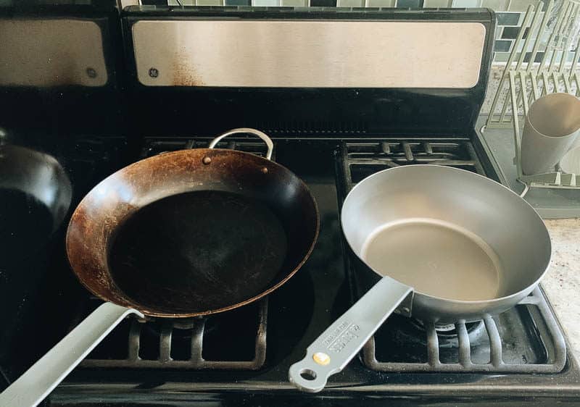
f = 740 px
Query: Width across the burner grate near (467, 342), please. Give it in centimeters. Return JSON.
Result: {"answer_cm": 22.3}
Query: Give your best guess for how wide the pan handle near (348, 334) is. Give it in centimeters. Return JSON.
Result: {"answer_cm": 3.8}
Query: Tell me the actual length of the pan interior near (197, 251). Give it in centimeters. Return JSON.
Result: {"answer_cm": 23.2}
